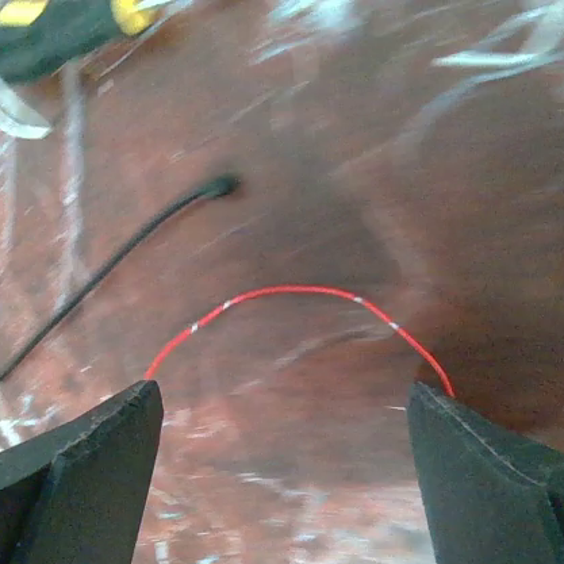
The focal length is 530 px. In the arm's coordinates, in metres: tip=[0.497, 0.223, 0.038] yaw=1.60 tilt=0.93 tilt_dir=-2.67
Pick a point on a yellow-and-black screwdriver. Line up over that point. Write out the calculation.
Yellow-and-black screwdriver: at (27, 39)
Spot straight below the gripper: (307, 380)
Gap right in the image ≈ -0.096 m
Gap up in the image ≈ 0.118 m
Image right, in the arm's axes = (cos(yaw), sin(yaw)) = (cos(1.60), sin(1.60)) = (-0.029, 1.000)
Image up, in the arm's axes = (-sin(yaw), cos(yaw)) = (-1.000, -0.029)
Move = gap right · image right + gap up · image up = -0.096 · (-0.029, 1.000) + 0.118 · (-1.000, -0.029) = (-0.115, -0.099) m
New position = tip + move = (0.497, 0.223) + (-0.115, -0.099) = (0.382, 0.124) m
Length of the move = √((-0.115)² + (-0.099)²) = 0.152 m
Lined up already (within 0.02 m)? 0.152 ≥ 0.02, so no
